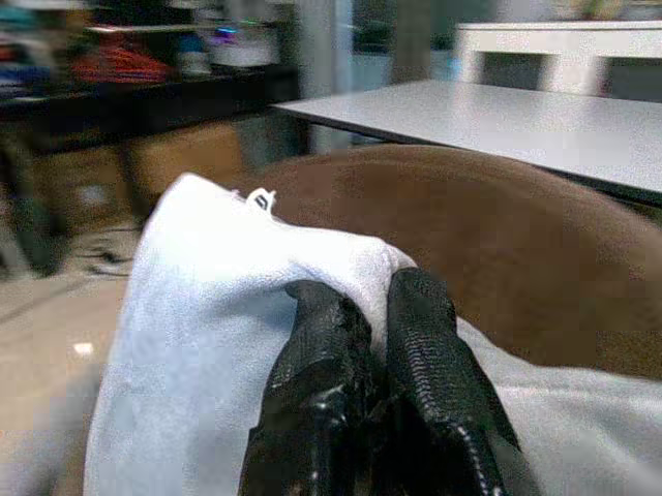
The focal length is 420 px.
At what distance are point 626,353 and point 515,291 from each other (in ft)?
0.449

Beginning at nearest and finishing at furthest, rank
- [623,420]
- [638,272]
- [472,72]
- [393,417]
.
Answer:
[393,417], [623,420], [638,272], [472,72]

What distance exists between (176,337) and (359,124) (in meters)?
0.815

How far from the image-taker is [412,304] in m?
0.075

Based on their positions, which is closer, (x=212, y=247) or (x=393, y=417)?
(x=393, y=417)

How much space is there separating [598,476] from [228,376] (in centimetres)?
8.0

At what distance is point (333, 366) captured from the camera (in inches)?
2.46

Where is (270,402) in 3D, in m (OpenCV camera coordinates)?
(-0.009, 0.024, 0.063)

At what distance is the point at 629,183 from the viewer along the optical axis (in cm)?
55.6

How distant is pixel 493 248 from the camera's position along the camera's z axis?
537 mm

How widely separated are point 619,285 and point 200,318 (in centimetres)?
45.1

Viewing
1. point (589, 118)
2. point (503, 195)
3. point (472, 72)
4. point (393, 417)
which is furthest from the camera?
point (472, 72)

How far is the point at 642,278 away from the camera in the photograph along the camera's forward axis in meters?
0.414

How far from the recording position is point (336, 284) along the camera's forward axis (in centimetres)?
8.0

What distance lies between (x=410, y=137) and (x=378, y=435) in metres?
0.772

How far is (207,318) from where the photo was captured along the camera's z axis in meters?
0.105

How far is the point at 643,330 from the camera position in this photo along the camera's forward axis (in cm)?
38.0

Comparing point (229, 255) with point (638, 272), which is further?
point (638, 272)

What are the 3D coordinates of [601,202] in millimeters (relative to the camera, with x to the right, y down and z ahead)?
(331, -53, 510)

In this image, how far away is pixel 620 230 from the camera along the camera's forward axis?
0.464 meters

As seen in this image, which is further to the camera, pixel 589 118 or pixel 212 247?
pixel 589 118

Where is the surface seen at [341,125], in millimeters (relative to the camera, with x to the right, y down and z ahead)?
(25, -259, 908)

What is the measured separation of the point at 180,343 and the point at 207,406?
0.018 m
